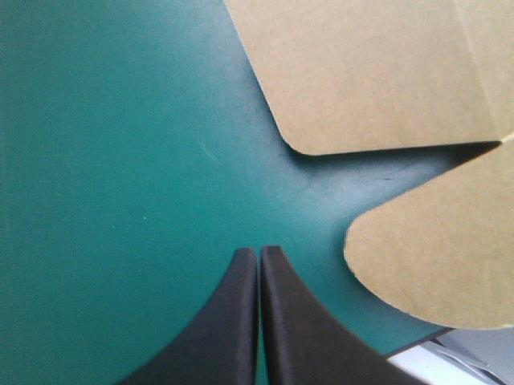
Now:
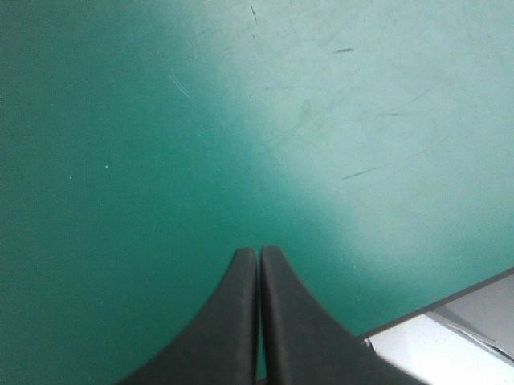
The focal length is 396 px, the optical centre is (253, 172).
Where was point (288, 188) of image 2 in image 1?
[298, 239]
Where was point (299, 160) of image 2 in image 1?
[307, 215]
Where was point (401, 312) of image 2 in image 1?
[394, 346]
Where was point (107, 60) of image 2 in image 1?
[146, 128]
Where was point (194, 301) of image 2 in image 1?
hidden
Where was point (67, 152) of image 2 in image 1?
[110, 205]
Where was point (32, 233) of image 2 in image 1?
[79, 275]
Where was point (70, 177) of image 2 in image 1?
[112, 227]
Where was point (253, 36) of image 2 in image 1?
[269, 111]
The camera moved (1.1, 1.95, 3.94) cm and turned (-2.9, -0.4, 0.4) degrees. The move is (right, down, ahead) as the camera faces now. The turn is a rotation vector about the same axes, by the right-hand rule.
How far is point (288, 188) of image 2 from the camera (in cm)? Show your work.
Match in image 1: (298, 239)
Lens distortion: small
Corrected for the turn = (298, 239) rotated by (2.9, 0.4, -0.4) degrees = (301, 218)
Disparity in y = 218 − 188 = 30 px
Pixels from centre = 218 − 172 = 46 px
Depth = (focal length × move down − pixels from centre × move ahead) ÷ disparity = (396 × 1.95 − 46 × 3.94) ÷ 30 = (772.2 − 181.24) ÷ 30 = 590.96 ÷ 30 = 19.7 cm
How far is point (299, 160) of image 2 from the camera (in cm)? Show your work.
Match in image 1: (307, 215)
Lens distortion: small
Corrected for the turn = (307, 215) rotated by (2.9, 0.4, -0.4) degrees = (310, 194)
Disparity in y = 194 − 160 = 34 px
Pixels from centre = 194 − 172 = 22 px
Depth = (focal length × move down − pixels from centre × move ahead) ÷ disparity = (396 × 1.95 − 22 × 3.94) ÷ 34 = (772.2 − 86.68) ÷ 34 = 685.52 ÷ 34 = 20.2 cm
